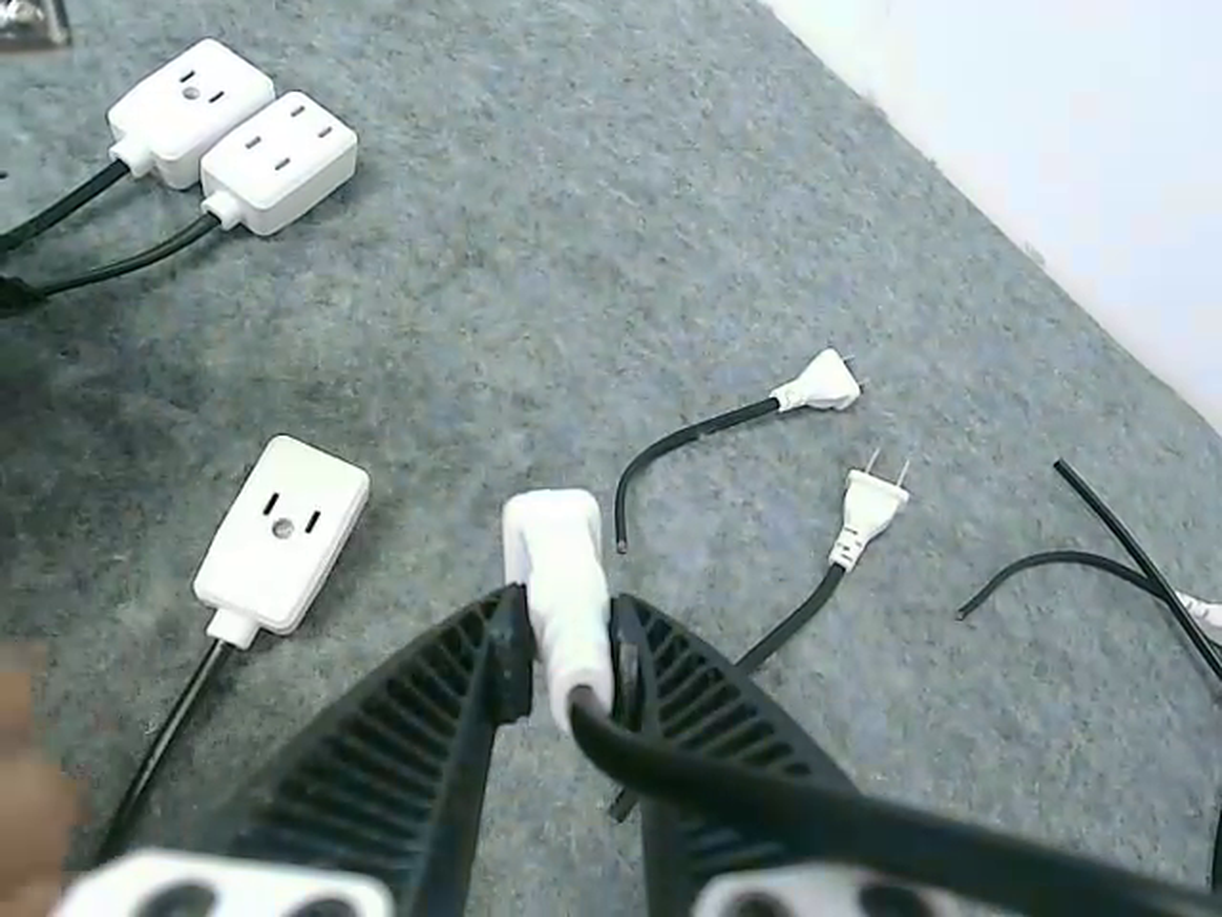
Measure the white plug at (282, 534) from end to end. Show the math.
Real span ≈ 5.6 cm
Edges: (223, 640), (328, 453)
Span in pixels = √((328 - 223)² + (640 - 453)²) = 214 px
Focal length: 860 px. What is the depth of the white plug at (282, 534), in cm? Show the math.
Distance from the camera = focal length × real span / span in pixels = 860 × 5.6 / 214 = 22.5 cm
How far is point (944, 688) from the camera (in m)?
0.316
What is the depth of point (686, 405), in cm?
32.7
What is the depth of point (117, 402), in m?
0.253
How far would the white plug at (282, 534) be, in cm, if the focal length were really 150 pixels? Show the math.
Distance from the camera = focal length × real span / span in pixels = 150 × 5.6 / 214 = 3.9 cm
